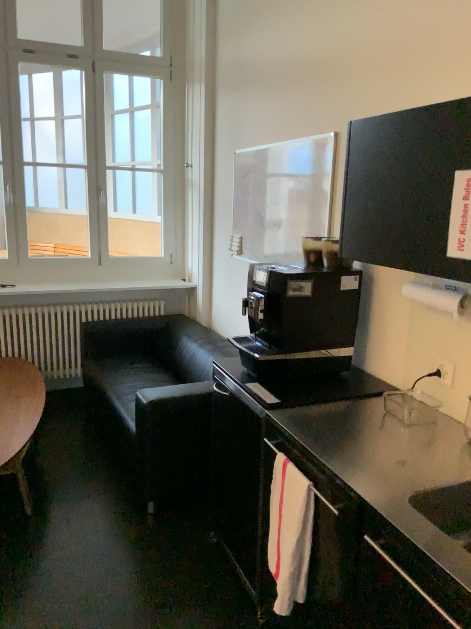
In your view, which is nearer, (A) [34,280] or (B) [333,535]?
(B) [333,535]

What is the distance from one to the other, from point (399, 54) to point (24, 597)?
2.59m

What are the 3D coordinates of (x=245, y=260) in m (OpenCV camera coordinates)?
(0.07, -0.31, 3.44)

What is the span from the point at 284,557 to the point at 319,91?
79.5 inches

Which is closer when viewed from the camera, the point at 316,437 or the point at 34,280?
the point at 316,437

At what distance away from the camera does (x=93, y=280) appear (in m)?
4.30

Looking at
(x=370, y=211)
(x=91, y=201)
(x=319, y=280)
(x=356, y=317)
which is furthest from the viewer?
(x=91, y=201)

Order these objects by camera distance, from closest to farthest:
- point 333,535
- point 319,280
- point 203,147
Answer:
1. point 333,535
2. point 319,280
3. point 203,147

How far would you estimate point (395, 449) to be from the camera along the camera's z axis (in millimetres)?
1560

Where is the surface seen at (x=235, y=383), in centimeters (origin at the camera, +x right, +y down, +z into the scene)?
(0, 32, 221)

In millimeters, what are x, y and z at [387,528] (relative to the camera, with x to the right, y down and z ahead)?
(366, 526, 1235)

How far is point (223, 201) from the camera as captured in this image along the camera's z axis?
3.77 metres

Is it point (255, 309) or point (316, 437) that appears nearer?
point (316, 437)

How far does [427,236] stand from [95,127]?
3.38 m

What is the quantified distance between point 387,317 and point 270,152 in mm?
1356

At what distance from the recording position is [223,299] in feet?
12.8

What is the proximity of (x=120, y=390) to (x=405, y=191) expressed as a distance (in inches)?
91.4

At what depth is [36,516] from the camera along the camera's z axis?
2.62 meters

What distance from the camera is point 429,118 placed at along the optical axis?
1.35 metres

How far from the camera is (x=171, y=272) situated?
4.52 meters

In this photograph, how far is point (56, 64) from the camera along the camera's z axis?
12.8 ft

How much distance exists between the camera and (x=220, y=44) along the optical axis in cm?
361

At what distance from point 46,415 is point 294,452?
107 inches
